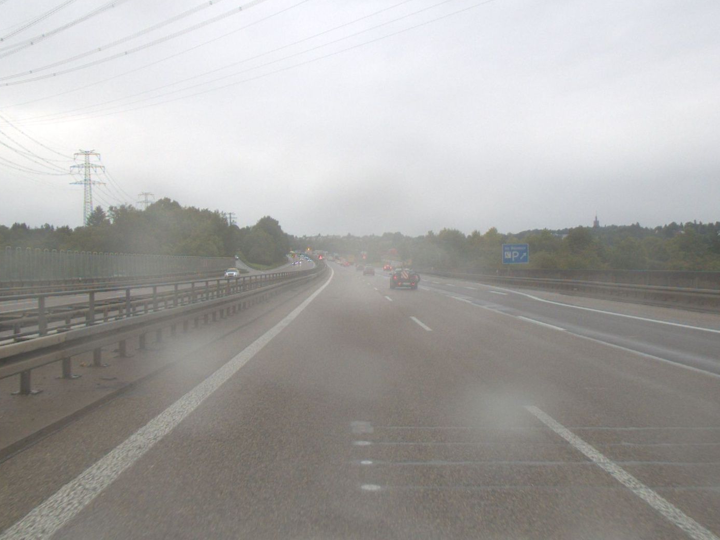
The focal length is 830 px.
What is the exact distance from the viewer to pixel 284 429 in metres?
8.10

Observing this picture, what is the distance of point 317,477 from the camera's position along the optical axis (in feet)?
20.5

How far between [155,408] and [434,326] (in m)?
14.3

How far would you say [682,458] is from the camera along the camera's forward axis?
695cm

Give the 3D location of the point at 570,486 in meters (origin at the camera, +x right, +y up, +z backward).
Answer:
(1.52, -1.49, -6.00)

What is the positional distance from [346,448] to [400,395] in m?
3.10

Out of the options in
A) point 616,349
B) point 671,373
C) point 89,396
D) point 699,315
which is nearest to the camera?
point 89,396

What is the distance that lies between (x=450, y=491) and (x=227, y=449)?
2.24m

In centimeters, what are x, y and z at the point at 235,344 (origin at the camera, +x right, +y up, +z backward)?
(-254, -145, -1705)

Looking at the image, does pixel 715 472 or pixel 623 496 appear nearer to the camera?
pixel 623 496

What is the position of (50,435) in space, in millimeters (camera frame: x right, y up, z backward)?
(-2774, -1415, -7525)

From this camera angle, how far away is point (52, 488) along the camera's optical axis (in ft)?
19.4

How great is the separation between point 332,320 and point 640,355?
453 inches

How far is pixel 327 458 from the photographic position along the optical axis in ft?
22.6

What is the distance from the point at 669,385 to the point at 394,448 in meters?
5.69

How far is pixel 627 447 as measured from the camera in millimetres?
7243

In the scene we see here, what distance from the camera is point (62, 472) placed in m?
6.38

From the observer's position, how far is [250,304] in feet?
101

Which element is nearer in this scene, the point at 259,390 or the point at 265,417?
the point at 265,417

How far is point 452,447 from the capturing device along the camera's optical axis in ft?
24.2

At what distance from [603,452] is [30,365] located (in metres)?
5.69

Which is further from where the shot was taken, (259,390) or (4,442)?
(259,390)

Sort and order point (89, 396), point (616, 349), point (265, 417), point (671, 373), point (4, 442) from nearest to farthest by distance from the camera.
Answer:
point (4, 442)
point (265, 417)
point (89, 396)
point (671, 373)
point (616, 349)
